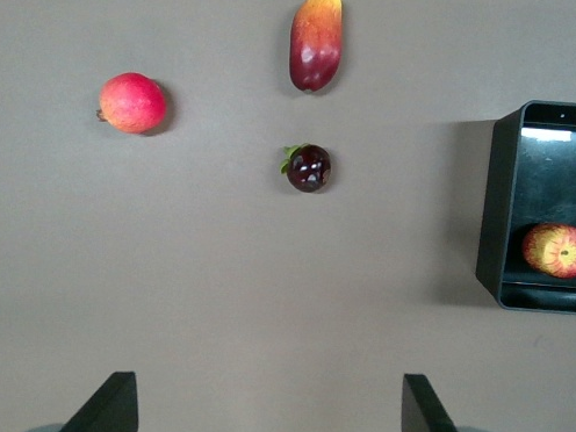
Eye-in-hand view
Please estimate how far the surface at (113,109) lies from the surface at (113,338). Measure in millimetres.
Answer:
334
From the camera, how far is the surface at (55,166) in millimetres?
Answer:
643
What is the distance between the camera and the surface at (283,338) in millimetres?
Answer:
650
Range to the surface at (113,338) in millimetres?
Answer:
667
the depth at the surface at (357,29) in millimetres?
Answer:
596
